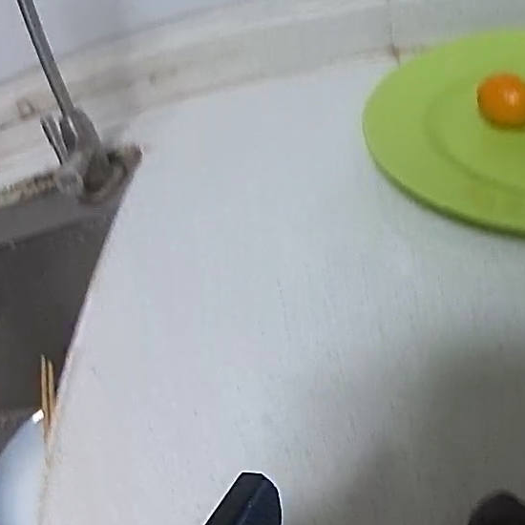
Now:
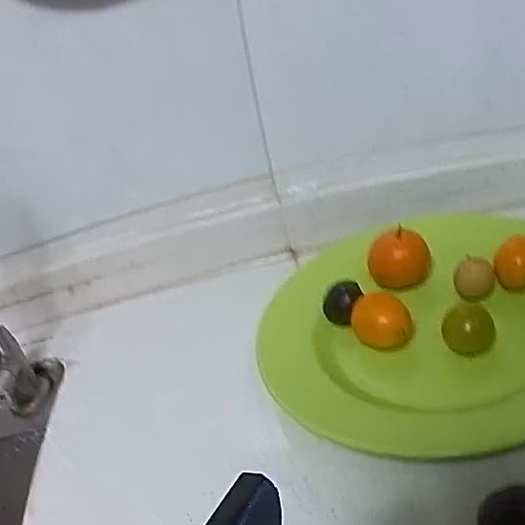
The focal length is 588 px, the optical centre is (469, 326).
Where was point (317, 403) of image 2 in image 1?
[427, 177]
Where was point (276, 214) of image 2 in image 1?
[382, 12]
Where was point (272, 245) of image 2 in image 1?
[375, 43]
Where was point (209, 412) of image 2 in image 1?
[304, 187]
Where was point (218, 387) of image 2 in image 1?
[313, 165]
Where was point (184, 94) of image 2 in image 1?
out of view
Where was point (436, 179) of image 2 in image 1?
out of view
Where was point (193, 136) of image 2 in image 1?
out of view
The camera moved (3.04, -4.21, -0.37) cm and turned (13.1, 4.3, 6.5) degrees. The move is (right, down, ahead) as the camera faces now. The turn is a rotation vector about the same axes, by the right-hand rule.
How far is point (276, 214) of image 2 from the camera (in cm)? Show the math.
Match in image 1: (382, 12)
Lens distortion: too large to triangulate
Depth ≈ 41.6 cm
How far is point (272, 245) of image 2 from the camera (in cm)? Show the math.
Match in image 1: (375, 43)
Lens distortion: too large to triangulate
Depth ≈ 42.8 cm
